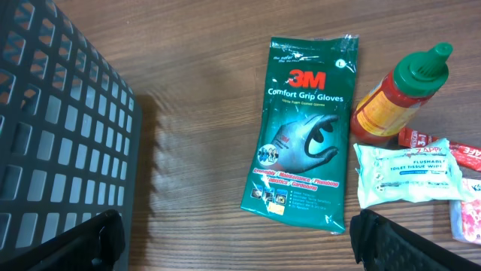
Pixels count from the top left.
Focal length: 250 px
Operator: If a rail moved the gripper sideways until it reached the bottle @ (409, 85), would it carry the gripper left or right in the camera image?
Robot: Right.
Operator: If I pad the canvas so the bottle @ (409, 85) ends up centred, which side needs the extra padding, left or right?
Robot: Right.
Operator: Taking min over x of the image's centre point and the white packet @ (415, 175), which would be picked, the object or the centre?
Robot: The centre.
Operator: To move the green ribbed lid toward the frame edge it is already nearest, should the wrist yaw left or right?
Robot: Left.
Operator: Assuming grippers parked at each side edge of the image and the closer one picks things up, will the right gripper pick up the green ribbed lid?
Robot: Yes.
